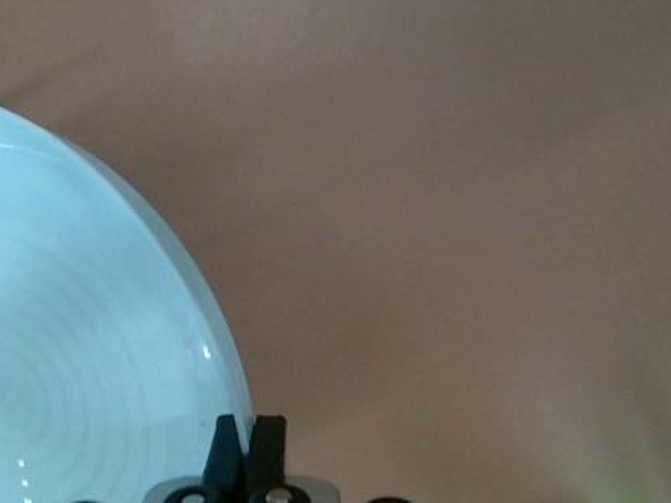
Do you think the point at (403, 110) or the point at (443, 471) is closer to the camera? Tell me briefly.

Going with the point at (403, 110).

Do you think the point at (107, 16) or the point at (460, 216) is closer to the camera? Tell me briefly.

Going with the point at (107, 16).

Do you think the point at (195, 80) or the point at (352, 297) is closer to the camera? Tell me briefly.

Going with the point at (195, 80).

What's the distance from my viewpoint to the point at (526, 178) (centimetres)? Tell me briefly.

Somewhere near 52.0 cm.

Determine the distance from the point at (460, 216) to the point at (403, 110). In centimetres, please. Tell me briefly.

About 10.3 cm, straight-line.

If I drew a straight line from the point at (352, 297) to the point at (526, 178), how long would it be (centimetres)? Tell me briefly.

It's about 17.6 cm.

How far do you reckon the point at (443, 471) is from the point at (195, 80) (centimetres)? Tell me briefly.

Best guess: 43.2 cm.

